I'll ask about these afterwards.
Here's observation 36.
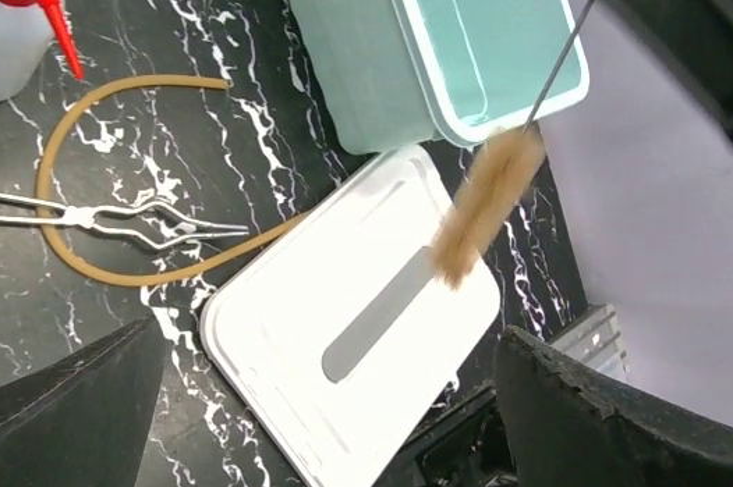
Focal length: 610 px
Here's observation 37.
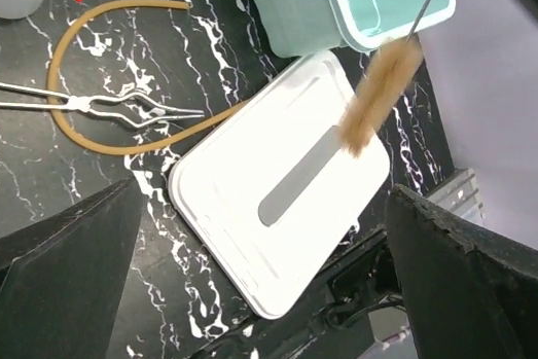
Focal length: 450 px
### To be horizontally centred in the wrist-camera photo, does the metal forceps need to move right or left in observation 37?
right

